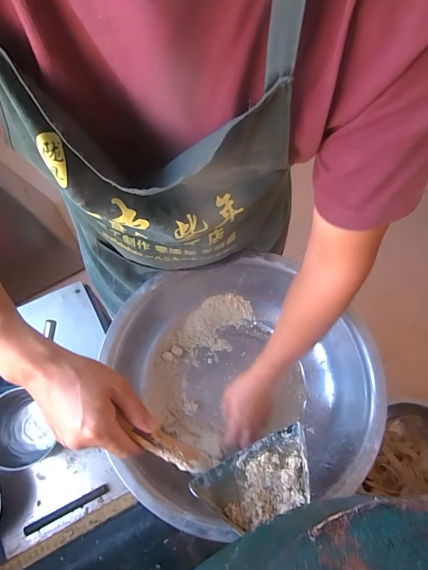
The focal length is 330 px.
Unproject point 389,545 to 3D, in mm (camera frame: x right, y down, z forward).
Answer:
(95, 142, 166)

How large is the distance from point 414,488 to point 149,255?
1277 millimetres

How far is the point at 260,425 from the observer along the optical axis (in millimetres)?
566

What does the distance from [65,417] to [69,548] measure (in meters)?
0.57

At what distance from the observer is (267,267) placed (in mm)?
603

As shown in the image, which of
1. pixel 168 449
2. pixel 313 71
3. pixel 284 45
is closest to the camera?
pixel 284 45

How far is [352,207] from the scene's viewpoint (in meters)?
0.31

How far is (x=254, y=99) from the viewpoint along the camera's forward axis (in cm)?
25.1

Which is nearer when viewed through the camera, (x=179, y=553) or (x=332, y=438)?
(x=332, y=438)

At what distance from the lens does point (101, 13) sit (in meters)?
0.20

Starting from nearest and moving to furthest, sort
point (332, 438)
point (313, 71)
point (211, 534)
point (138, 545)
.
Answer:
point (313, 71)
point (211, 534)
point (332, 438)
point (138, 545)

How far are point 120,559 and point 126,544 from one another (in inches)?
1.01

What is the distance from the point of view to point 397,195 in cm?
30.1

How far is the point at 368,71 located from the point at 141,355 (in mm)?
502

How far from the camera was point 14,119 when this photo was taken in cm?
26.5

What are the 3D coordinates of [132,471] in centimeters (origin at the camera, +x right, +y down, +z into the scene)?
(-11.9, 27.3, 46.4)

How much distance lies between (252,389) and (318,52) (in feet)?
1.44

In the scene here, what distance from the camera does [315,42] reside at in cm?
21.7

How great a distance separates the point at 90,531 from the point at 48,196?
120.1cm

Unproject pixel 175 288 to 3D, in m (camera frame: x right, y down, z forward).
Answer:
(-0.074, 0.011, 0.649)

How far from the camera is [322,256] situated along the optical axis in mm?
385

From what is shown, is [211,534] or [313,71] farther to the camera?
[211,534]

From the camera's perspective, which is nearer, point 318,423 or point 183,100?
point 183,100
